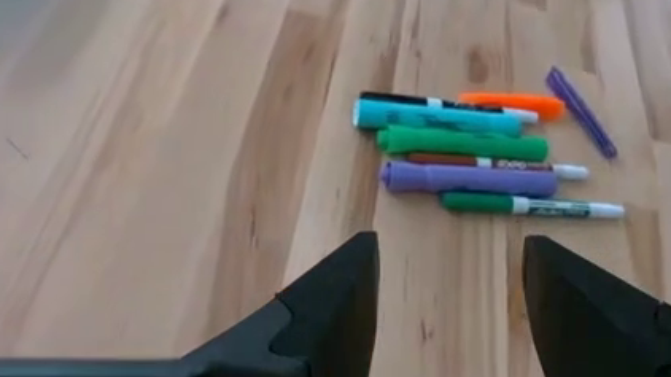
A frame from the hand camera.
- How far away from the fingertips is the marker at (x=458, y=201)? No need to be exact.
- about 0.22 meters
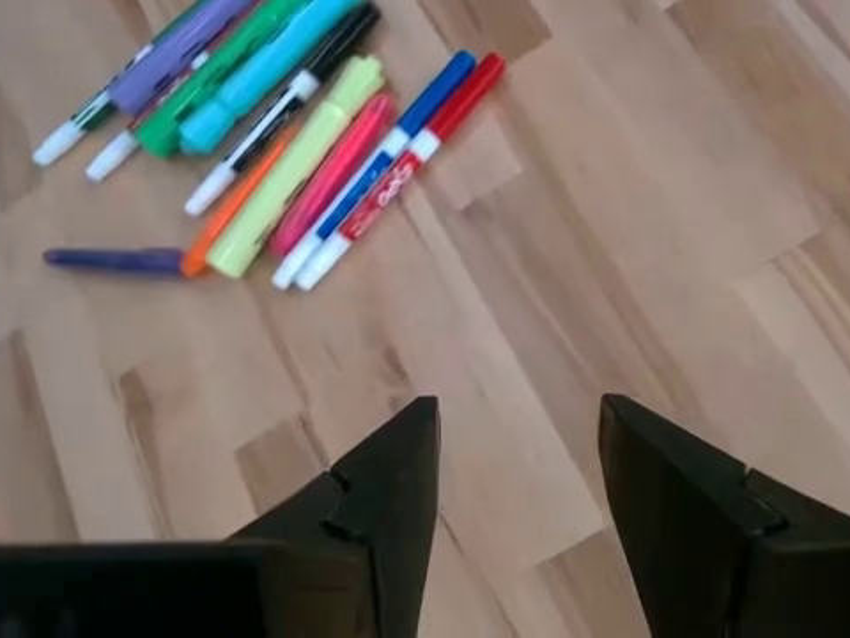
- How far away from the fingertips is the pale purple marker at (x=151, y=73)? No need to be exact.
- about 0.30 meters
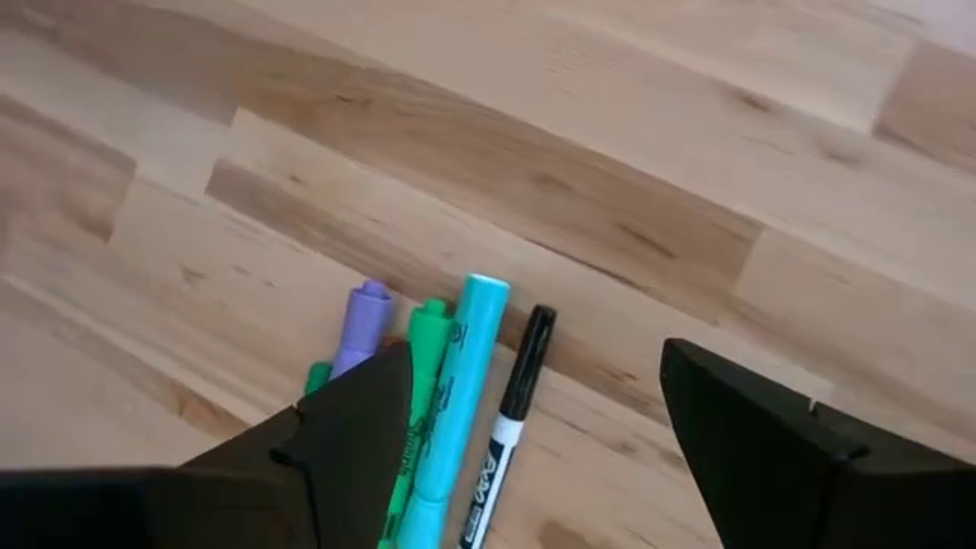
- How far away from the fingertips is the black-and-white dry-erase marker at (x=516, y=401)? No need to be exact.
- about 0.10 meters
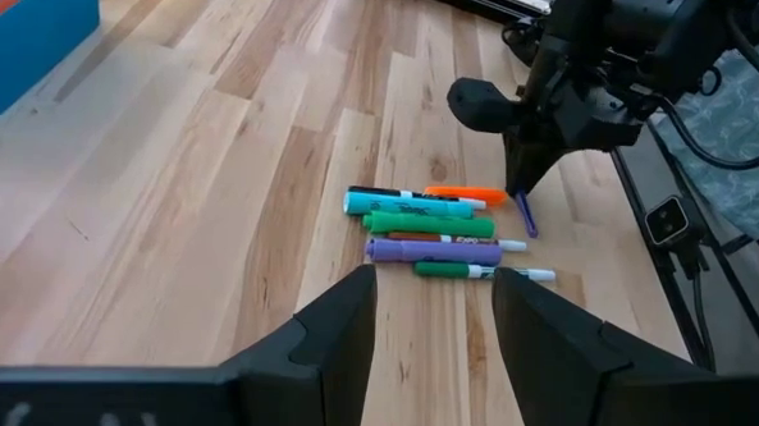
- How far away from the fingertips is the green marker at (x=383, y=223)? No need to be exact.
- about 0.24 meters
